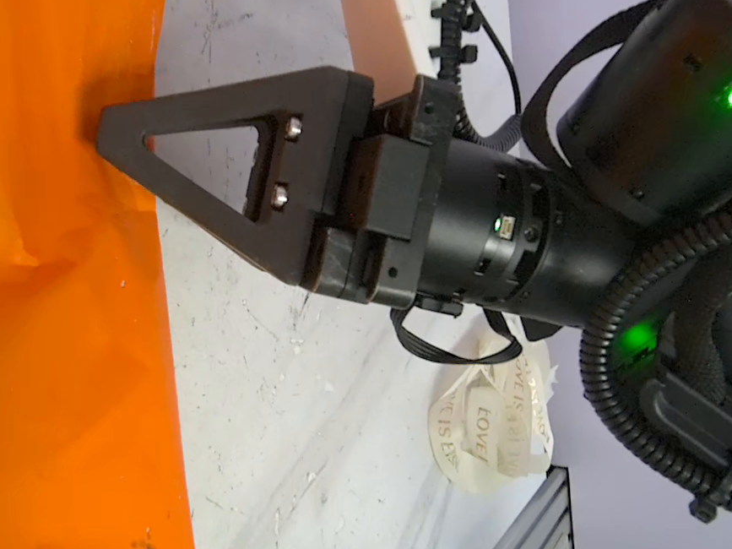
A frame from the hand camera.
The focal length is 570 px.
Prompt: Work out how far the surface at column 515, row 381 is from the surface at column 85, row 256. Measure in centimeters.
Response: Approx. 41.4 cm.

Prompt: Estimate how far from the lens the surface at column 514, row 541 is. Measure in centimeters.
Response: Approx. 58.1 cm.

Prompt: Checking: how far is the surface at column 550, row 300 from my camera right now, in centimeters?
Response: Approx. 21.1 cm.

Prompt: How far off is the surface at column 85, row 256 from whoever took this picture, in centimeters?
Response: Approx. 17.6 cm.

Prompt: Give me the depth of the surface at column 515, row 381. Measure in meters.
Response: Approx. 0.519 m.

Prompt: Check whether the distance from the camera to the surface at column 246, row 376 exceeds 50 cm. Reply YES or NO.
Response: NO.

